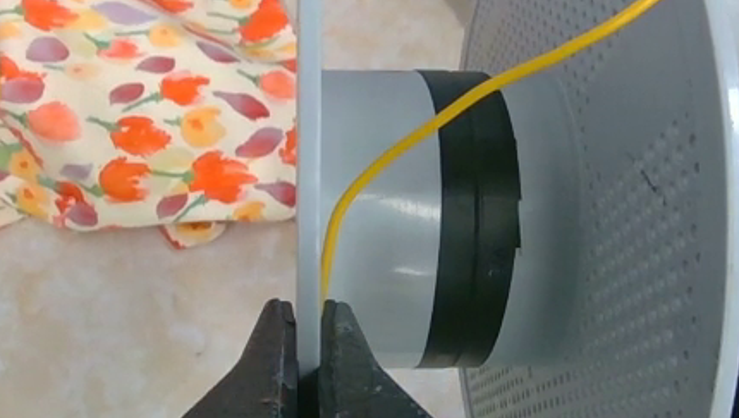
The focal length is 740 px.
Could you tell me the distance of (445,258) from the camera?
168 mm

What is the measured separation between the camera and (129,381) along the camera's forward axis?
1.571 feet

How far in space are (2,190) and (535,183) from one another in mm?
443

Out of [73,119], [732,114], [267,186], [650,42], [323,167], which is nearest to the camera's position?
[732,114]

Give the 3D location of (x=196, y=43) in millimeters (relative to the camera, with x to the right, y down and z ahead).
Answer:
(-120, -114, 506)

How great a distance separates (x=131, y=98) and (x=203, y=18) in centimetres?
12.1

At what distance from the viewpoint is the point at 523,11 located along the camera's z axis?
0.196 meters

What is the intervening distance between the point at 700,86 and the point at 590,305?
5.5 centimetres

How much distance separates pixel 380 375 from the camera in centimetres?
10.0

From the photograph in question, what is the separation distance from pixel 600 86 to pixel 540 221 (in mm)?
32

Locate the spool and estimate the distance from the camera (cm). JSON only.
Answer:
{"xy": [602, 145], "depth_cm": 15.4}

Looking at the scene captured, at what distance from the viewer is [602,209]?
0.505 feet

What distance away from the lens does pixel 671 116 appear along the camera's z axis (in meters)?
0.129

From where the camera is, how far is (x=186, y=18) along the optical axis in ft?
1.844

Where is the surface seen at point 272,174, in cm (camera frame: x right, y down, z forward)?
(-6.7, -2.3, 50.3)

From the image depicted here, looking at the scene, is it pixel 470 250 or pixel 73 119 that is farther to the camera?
pixel 73 119

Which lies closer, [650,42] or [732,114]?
[732,114]

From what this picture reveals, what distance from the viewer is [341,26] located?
0.630 m

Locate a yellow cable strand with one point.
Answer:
(495, 83)
